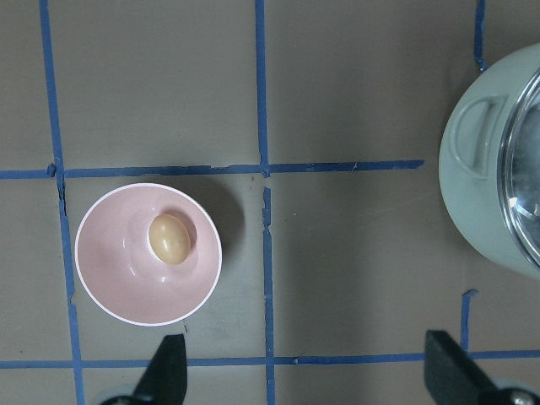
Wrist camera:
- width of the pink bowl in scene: 0.148 meters
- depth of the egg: 0.426 meters
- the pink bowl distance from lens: 0.448 meters
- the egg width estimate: 0.044 meters
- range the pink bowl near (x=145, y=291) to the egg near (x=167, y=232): 0.079 meters
